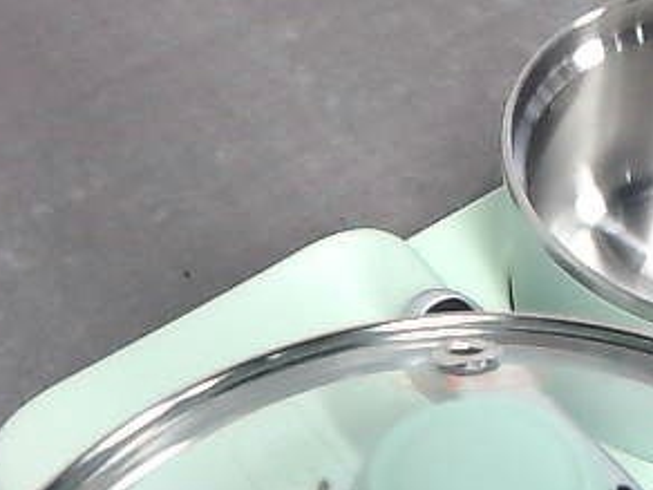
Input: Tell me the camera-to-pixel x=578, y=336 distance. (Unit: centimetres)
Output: 18.2 centimetres
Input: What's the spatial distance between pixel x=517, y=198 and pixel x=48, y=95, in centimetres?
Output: 35.3 centimetres
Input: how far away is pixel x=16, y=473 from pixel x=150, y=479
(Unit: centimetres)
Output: 19.0 centimetres
